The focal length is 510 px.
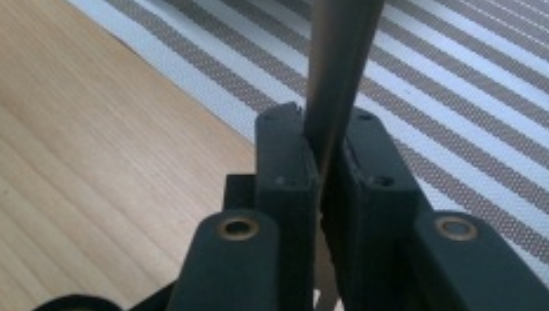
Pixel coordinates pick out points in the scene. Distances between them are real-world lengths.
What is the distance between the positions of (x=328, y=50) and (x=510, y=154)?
200mm

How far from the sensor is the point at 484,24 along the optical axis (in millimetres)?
289

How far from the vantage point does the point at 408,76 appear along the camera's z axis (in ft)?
0.86

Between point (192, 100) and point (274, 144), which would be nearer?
point (274, 144)

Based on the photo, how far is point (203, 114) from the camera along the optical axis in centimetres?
24.1

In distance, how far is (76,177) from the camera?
21.9cm

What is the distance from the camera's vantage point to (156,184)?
220 mm

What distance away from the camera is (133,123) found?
0.24 m

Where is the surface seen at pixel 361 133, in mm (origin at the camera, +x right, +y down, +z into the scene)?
(15, -4, 91)

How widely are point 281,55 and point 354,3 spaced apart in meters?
0.21

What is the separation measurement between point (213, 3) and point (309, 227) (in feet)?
0.76

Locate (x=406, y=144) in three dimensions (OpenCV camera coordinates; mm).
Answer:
(61, -5, 240)

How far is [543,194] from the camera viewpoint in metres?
0.23

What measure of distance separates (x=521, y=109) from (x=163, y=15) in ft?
0.63

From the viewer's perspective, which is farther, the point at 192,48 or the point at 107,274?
the point at 192,48

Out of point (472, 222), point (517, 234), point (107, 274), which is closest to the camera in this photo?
point (472, 222)

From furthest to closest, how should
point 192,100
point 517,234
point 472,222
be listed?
point 192,100
point 517,234
point 472,222

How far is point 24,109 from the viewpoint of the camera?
9.29 inches

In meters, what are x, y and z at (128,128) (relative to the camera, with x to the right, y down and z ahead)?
(-0.067, -0.013, 0.234)

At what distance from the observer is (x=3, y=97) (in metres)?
0.24

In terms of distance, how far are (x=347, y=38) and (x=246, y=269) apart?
1.28 inches

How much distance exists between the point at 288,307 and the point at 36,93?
0.675ft

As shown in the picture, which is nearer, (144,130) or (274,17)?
(144,130)
